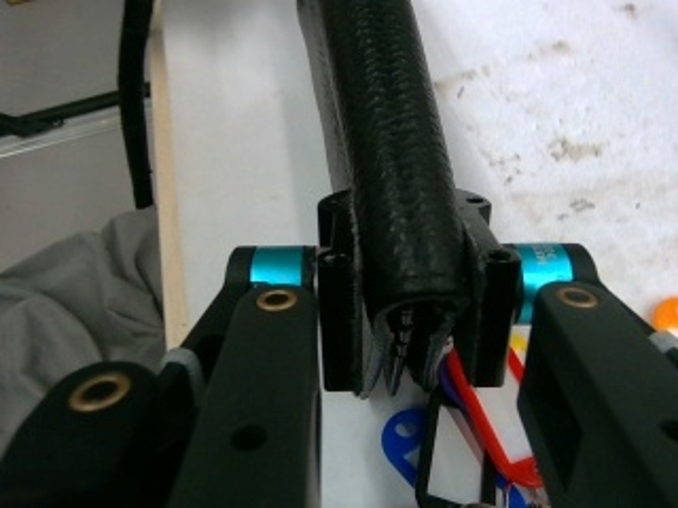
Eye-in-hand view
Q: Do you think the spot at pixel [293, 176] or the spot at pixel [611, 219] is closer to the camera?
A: The spot at pixel [611, 219]
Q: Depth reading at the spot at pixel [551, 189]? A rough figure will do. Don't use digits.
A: Eighteen centimetres
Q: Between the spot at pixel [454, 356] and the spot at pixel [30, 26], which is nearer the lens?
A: The spot at pixel [454, 356]
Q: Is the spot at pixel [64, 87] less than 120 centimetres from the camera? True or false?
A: False
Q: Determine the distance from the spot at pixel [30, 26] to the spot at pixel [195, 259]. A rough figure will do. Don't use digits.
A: Two hundred six centimetres
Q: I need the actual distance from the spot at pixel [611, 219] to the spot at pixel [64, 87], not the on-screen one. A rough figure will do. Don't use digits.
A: One hundred seventy centimetres
